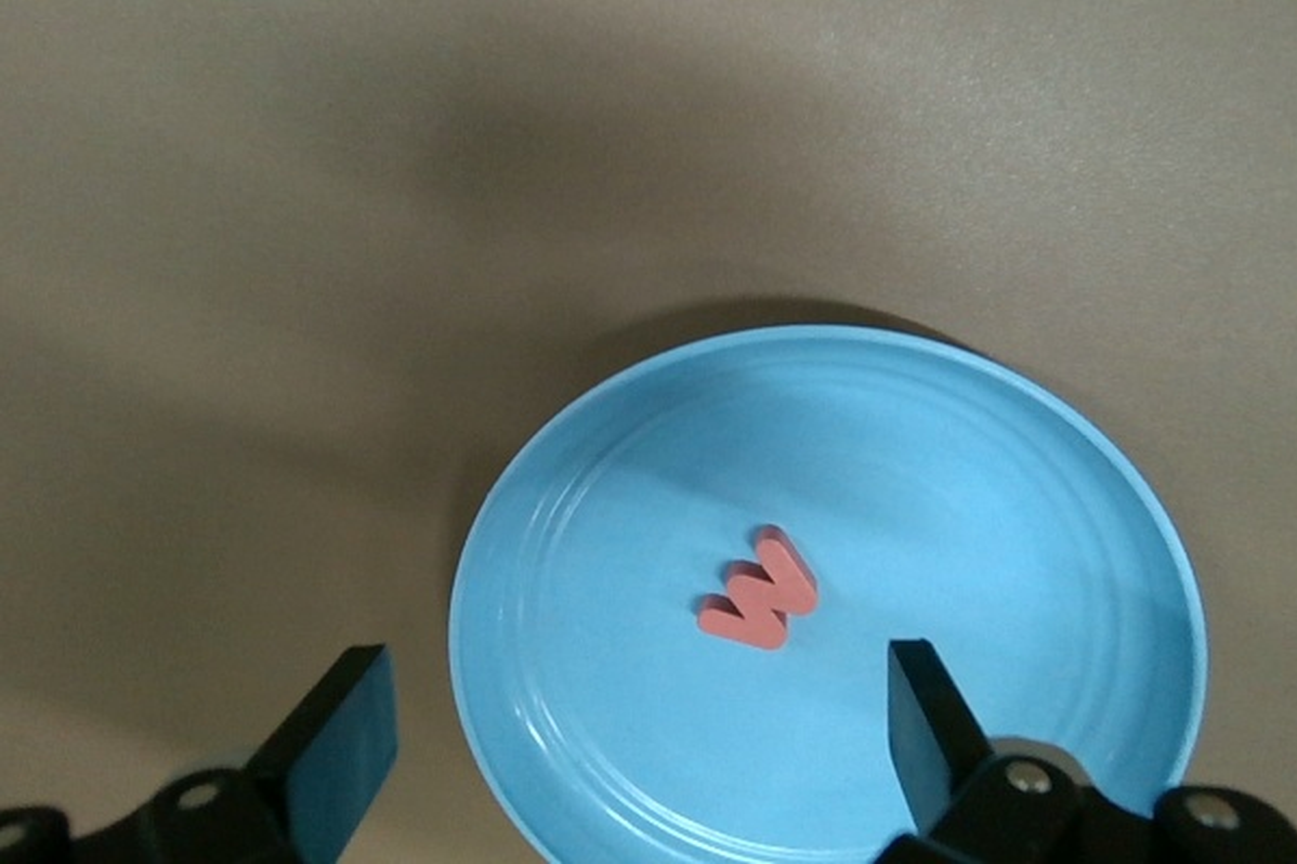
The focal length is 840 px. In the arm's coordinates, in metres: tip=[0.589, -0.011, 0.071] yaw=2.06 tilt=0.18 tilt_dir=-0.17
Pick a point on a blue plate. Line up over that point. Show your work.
Blue plate: at (1018, 475)
Spot straight below the gripper: (683, 500)
Gap right in the picture ≈ 0.088 m
Gap up in the picture ≈ 0.011 m
Picture right, in the arm's axes = (cos(yaw), sin(yaw)) = (cos(2.06), sin(2.06)) = (-0.470, 0.883)
Picture up, in the arm's axes = (-sin(yaw), cos(yaw)) = (-0.883, -0.470)
Move = gap right * picture right + gap up * picture up = 0.088 * (-0.470, 0.883) + 0.011 * (-0.883, -0.470) = (-0.051, 0.073) m
Target = tip + move = (0.589, -0.011) + (-0.051, 0.073) = (0.538, 0.062) m
Distance to move = sqrt((-0.051)^2 + 0.073^2) = 0.089 m
Already lined up (within 0.02 m)? 0.089 >= 0.02, so no
